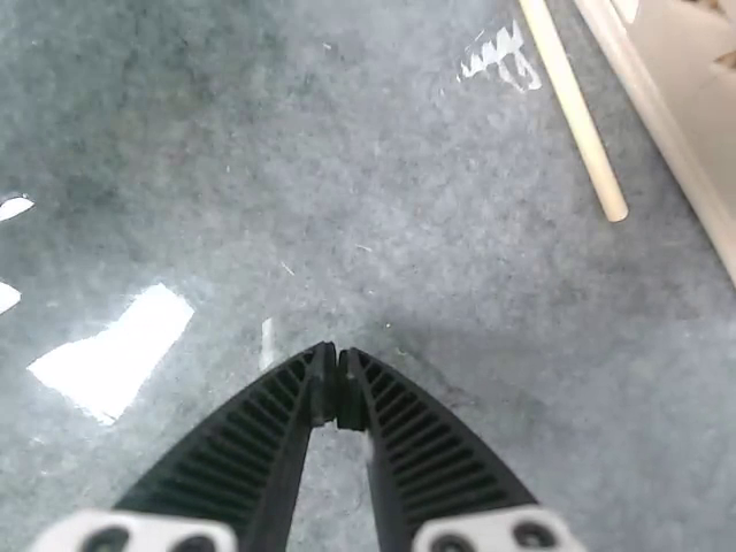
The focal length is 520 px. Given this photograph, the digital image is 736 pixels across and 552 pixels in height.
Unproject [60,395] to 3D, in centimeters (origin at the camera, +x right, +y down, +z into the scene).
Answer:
(-8.8, 3.3, 14.3)

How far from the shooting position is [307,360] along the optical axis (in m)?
0.12

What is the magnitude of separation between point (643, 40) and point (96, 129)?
14.5cm

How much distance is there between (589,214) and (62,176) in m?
0.15

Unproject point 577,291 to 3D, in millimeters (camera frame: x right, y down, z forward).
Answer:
(58, 4, 151)

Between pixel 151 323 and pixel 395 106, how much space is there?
0.297ft

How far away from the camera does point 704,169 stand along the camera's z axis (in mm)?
140

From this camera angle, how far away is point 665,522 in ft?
0.51

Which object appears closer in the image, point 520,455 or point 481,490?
point 481,490

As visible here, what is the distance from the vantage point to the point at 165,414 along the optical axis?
146mm

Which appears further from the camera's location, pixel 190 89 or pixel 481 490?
pixel 190 89

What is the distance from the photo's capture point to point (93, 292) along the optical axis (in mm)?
143

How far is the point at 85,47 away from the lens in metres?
0.14

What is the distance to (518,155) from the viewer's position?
14.7 centimetres

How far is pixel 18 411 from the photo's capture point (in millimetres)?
143

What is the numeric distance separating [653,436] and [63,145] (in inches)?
7.34

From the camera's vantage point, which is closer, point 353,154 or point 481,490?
point 481,490
